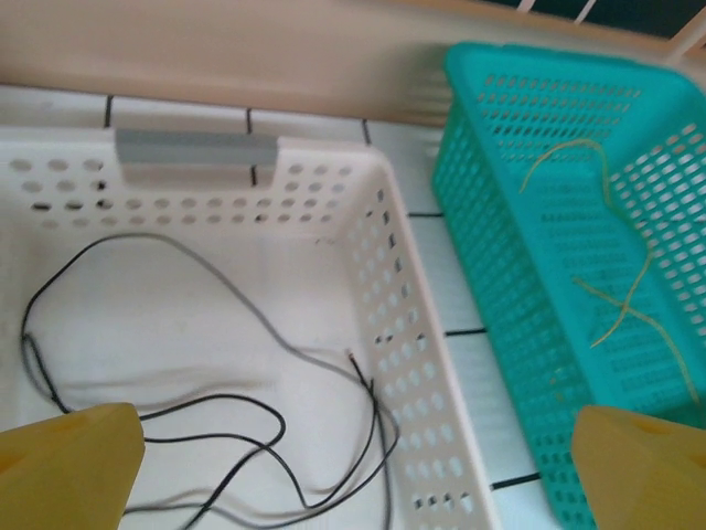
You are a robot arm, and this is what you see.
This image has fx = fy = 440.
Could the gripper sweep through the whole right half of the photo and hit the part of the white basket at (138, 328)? No
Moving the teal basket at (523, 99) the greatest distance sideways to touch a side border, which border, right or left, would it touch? Left
